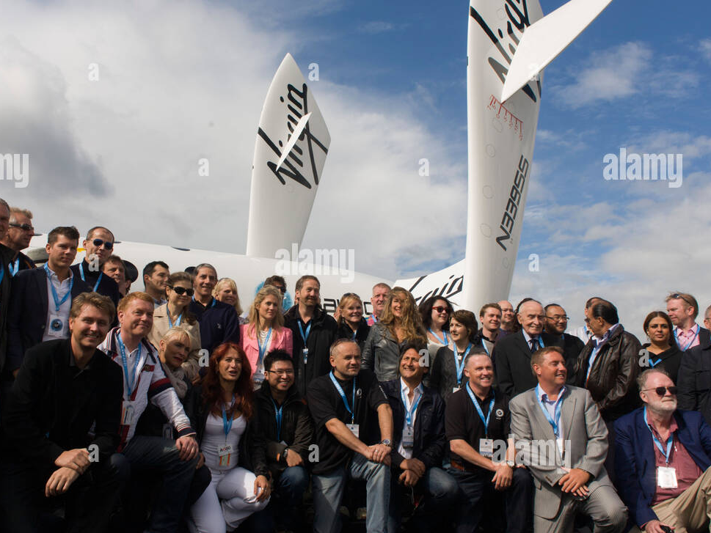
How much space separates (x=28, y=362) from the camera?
3.45 m

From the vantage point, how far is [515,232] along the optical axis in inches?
473

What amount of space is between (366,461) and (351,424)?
0.33 meters

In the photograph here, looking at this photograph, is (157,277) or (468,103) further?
(468,103)

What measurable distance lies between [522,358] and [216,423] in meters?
3.19

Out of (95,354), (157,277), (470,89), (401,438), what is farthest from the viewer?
(470,89)

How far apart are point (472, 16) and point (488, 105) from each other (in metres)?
1.74

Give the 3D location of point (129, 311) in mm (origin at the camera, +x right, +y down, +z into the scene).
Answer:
(-1729, 348, 3959)

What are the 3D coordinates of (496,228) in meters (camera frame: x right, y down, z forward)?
(2.94, -0.78, 11.57)

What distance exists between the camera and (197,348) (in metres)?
4.87

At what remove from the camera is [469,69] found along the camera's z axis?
35.8 feet

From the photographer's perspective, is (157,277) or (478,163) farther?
(478,163)

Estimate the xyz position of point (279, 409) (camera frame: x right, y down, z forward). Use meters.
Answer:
(-0.67, 1.28, 4.66)

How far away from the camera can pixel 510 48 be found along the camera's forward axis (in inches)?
455

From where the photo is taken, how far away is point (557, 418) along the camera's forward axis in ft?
14.0

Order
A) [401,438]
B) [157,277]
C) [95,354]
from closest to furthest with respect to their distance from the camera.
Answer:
1. [95,354]
2. [401,438]
3. [157,277]

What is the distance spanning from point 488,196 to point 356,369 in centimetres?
768

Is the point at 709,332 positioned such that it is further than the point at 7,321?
Yes

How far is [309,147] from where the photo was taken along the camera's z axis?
1757 cm

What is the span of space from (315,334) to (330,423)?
141 cm

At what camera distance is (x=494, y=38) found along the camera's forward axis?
11270 millimetres

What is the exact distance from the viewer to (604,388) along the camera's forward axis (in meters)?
5.00

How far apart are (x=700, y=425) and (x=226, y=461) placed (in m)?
3.77
